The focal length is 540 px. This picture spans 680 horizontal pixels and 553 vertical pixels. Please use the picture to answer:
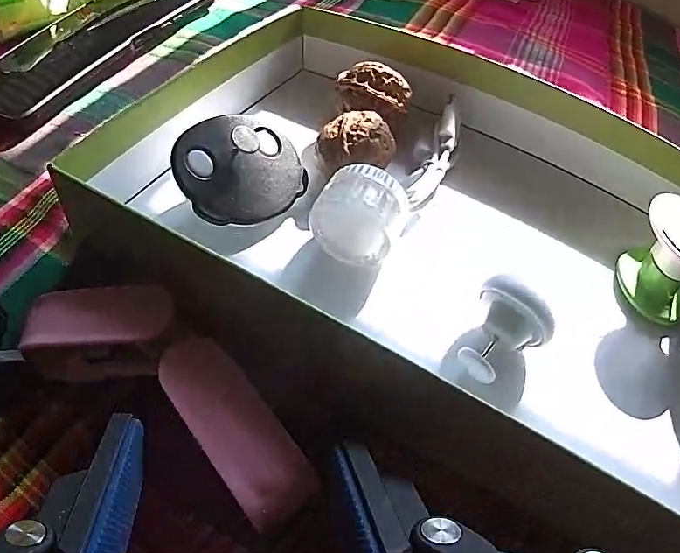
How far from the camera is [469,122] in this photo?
0.221m

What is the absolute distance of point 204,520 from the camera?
11.8 centimetres

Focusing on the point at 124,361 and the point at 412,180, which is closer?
the point at 124,361

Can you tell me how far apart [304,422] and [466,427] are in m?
0.046

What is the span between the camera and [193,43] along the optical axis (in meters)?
0.269

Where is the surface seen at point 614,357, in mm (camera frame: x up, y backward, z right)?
(-24, -156, 90)

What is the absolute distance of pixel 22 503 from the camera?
4.42 inches

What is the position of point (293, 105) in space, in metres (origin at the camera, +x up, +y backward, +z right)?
(0.074, -0.226, -0.018)

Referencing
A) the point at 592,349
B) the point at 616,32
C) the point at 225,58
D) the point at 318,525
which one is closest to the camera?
the point at 318,525

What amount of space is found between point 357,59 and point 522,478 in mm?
187

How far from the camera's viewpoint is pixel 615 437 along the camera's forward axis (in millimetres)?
139

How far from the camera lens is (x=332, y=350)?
0.119 meters

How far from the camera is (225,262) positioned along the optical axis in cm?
12.1

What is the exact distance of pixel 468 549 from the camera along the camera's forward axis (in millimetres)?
76

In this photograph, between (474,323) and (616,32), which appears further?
(616,32)

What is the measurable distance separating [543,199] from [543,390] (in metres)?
0.084

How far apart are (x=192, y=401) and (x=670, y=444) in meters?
0.141

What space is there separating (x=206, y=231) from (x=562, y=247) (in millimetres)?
126

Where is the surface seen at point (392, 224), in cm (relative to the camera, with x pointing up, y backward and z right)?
(1.5, -16.1, 1.6)

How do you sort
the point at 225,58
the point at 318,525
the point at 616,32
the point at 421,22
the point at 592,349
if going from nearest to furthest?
the point at 318,525
the point at 592,349
the point at 225,58
the point at 421,22
the point at 616,32

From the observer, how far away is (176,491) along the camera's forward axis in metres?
0.122

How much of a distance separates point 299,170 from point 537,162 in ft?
0.339

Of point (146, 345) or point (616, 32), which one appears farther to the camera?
point (616, 32)
